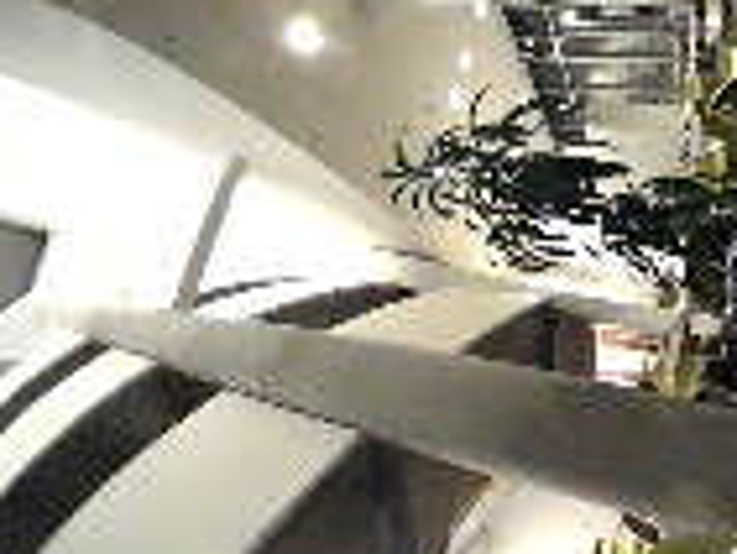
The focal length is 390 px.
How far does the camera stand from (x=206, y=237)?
4.273 meters

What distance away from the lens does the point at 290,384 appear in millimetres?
2515

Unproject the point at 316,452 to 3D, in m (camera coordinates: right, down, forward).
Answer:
(-0.325, 0.968, 2.129)

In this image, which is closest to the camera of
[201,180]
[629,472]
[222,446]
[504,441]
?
[629,472]

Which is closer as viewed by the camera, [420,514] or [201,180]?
[420,514]

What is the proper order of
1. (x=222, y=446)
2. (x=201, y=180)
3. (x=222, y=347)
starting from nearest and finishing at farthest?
1. (x=222, y=446)
2. (x=222, y=347)
3. (x=201, y=180)

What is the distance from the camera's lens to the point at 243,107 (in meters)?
3.297

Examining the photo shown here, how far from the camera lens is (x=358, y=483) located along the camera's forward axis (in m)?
2.117

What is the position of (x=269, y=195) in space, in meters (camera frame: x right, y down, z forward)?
(-1.237, -1.039, 5.147)

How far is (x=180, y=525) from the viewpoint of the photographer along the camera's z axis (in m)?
1.776

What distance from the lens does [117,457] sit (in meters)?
3.137

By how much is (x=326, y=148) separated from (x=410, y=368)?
8.660 ft

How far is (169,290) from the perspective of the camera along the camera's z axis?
411.1 cm

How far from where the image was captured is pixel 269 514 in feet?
5.751

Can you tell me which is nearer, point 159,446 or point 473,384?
point 473,384

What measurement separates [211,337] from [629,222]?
2.960m

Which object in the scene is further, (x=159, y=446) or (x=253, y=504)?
(x=159, y=446)

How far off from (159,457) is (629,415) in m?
2.781

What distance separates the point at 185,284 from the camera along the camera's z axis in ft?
13.502

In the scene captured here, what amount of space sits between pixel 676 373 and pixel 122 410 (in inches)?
181.88

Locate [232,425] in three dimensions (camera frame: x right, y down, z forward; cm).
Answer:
(-94.1, 94.0, 252.2)

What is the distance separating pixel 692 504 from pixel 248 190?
16.781 feet

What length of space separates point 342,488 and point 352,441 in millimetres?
277
